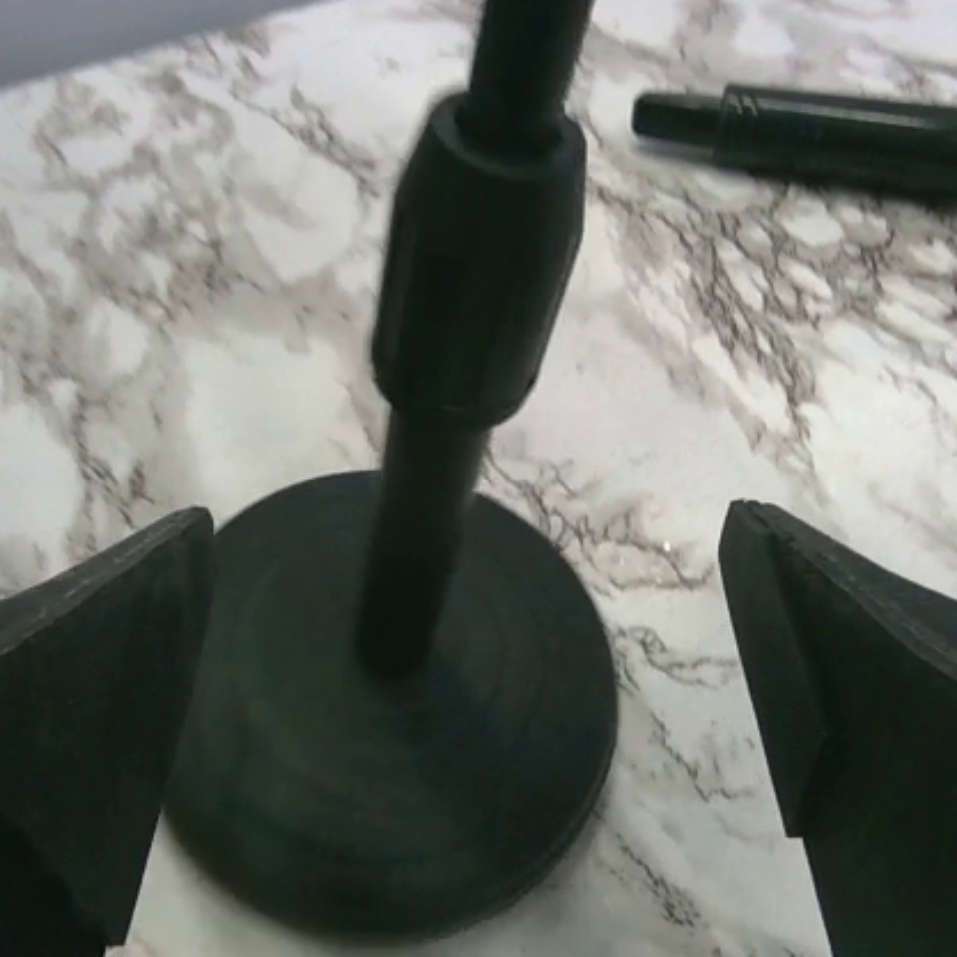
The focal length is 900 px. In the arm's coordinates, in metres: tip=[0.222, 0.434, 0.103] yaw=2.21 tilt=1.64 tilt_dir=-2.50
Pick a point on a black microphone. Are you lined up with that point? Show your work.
Black microphone: at (937, 143)
Going straight down, the gripper lands at: (488, 732)
Offset right in the image ≈ 0.164 m
Offset up in the image ≈ 0.213 m
Image right, in the arm's axes = (cos(yaw), sin(yaw)) = (cos(2.21), sin(2.21)) = (-0.597, 0.803)
Image up, in the arm's axes = (-sin(yaw), cos(yaw)) = (-0.803, -0.597)
Move = offset right × image right + offset up × image up = 0.164 × (-0.597, 0.803) + 0.213 × (-0.803, -0.597) = (-0.269, 0.005) m
Target = tip + move = (0.222, 0.434) + (-0.269, 0.005) = (-0.047, 0.439) m
Length of the move = √((-0.269)² + 0.005²) = 0.269 m
Lined up (within 0.02 m)? 0.269 ≥ 0.02, so no
